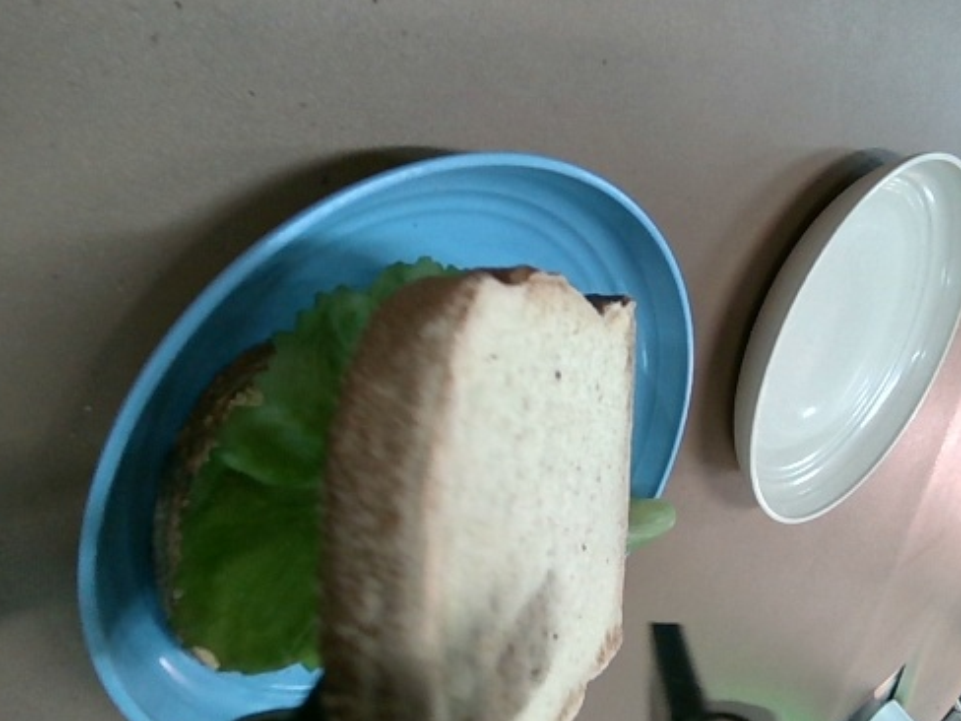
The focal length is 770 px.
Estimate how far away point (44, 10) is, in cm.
14.2
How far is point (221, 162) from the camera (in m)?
0.17
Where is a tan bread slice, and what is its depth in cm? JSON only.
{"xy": [475, 534], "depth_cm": 10.7}
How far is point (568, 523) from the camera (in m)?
0.13
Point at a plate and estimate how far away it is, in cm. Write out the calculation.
Pixel: (861, 312)
Endpoints: (764, 510), (942, 154)
Apparent span = √((942 - 764)² + (510 - 154)²) = 398 px
Actual span ≈ 19.4 cm
Distance = focal length × actual span / apparent span = 770 × 19.4 / 398 = 37.5 cm
